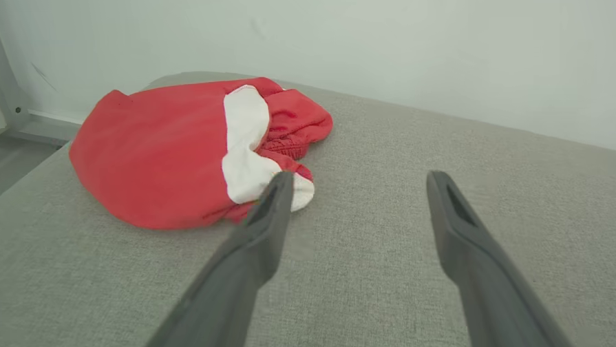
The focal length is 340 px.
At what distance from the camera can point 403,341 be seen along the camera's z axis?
0.205 metres

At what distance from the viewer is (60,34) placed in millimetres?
670

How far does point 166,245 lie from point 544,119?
2.164 feet

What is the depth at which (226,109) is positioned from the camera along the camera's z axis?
0.311 metres

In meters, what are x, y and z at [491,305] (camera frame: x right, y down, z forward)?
(0.035, 0.026, 0.062)

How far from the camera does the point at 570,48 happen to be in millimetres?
495

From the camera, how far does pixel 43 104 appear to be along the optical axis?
0.785 metres

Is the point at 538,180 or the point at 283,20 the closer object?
the point at 538,180

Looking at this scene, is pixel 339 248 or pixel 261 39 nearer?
pixel 339 248

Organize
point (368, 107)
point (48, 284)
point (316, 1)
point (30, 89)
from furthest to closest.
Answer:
point (30, 89), point (316, 1), point (368, 107), point (48, 284)

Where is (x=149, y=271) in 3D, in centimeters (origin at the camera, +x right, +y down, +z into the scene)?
(-10.1, 6.2, 23.4)

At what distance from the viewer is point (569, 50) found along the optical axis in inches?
19.56

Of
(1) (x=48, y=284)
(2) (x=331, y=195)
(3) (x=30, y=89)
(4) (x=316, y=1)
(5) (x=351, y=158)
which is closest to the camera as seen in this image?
(1) (x=48, y=284)

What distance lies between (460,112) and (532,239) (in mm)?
398

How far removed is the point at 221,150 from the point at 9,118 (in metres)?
0.745

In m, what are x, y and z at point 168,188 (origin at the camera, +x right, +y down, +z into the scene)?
(-0.094, 0.010, 0.245)

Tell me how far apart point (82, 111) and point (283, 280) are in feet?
2.457

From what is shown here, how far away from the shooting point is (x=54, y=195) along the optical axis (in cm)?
28.8

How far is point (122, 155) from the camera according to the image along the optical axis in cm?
27.0

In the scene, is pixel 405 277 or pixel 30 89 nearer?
pixel 405 277

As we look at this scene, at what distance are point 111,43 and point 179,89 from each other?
1.347 feet

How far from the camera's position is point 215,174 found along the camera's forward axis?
239mm

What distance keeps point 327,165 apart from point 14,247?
232mm
